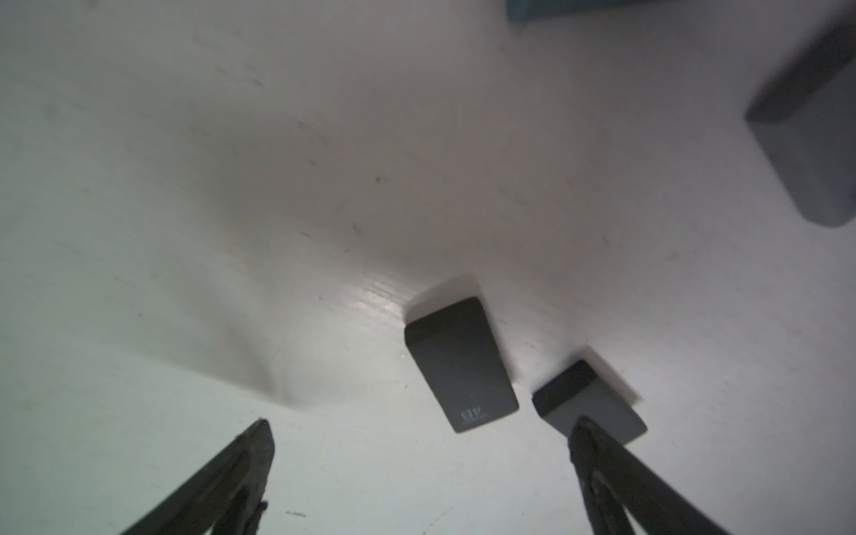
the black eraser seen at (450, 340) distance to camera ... 9.0 cm
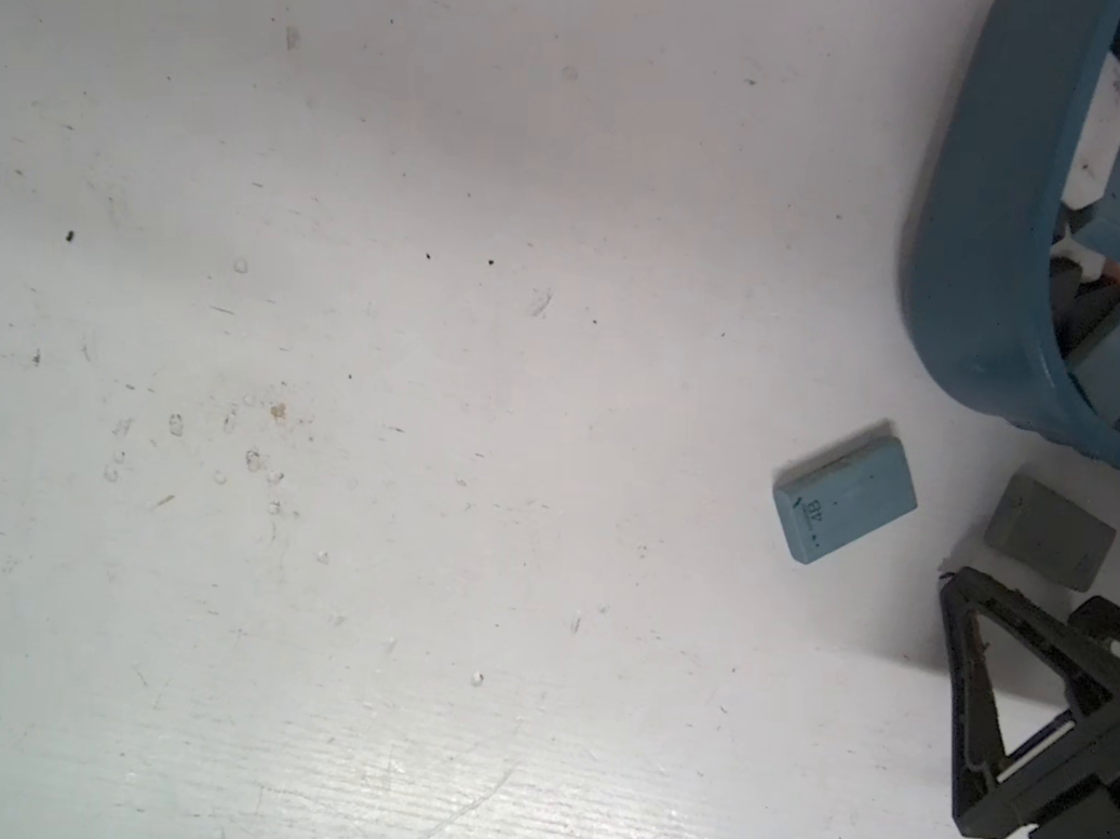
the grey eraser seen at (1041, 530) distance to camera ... 25.9 cm
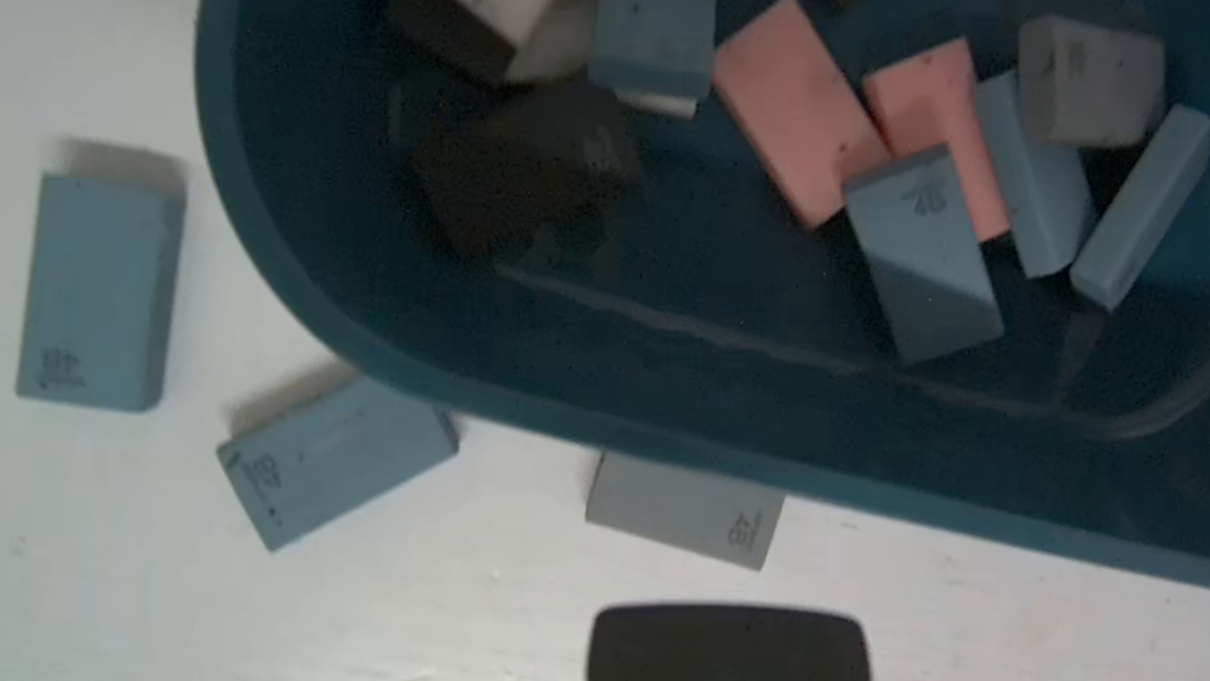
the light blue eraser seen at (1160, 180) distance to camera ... 20.4 cm
